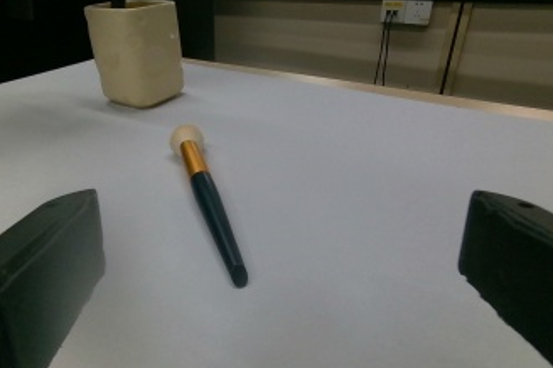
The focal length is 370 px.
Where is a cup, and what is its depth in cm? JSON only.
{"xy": [135, 37], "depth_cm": 38.3}
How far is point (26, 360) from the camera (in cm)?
6.0
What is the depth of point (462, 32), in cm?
127.4
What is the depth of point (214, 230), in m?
0.22
